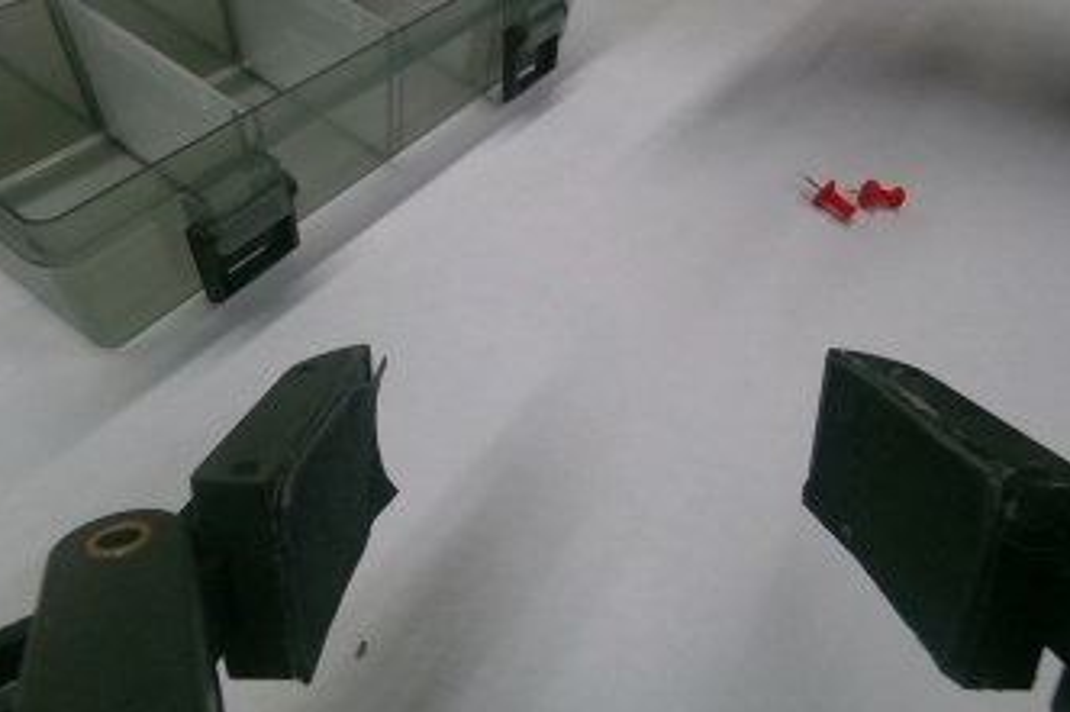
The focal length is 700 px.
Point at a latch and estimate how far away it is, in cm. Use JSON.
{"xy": [243, 217], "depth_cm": 15.3}
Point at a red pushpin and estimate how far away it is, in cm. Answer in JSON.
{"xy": [829, 201], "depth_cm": 22.8}
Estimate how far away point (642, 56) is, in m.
0.266
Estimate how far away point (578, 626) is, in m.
0.144
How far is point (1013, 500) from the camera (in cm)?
6.5
